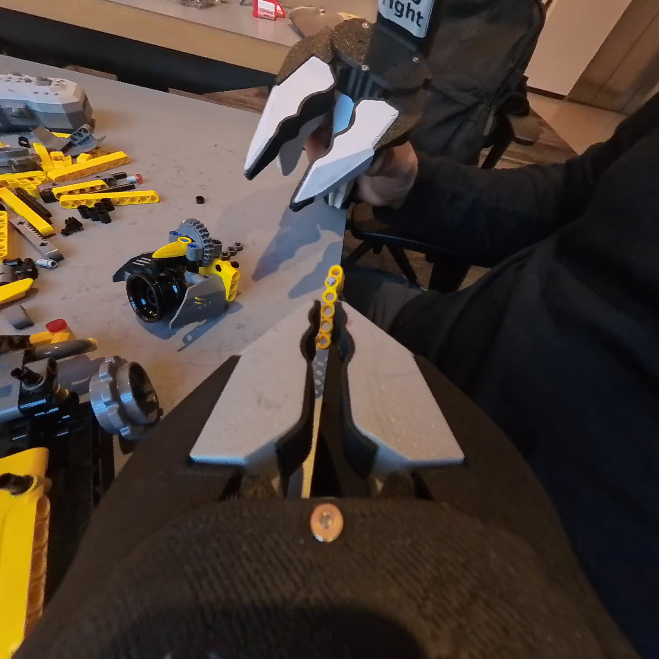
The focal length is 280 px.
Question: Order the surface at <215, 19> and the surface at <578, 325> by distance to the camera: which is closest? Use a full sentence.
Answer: Looking at the surface at <215, 19> and the surface at <578, 325>, the camera sits closer to the surface at <578, 325>.

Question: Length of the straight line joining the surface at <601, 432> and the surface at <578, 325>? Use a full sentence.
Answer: Between the surface at <601, 432> and the surface at <578, 325>, the distance is 5.2 centimetres.

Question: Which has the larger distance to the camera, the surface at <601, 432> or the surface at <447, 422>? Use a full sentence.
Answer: Between the surface at <601, 432> and the surface at <447, 422>, the object deeper in the scene is the surface at <601, 432>.

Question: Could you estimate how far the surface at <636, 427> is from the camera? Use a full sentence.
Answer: The picture puts the surface at <636, 427> at a depth of 10.5 centimetres.

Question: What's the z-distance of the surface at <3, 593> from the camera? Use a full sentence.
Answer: The camera is separated from the surface at <3, 593> by 7.7 centimetres.

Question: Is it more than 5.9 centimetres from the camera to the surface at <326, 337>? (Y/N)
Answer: Y

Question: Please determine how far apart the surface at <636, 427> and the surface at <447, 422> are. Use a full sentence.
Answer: The segment joining the surface at <636, 427> and the surface at <447, 422> has a length of 9.2 centimetres.

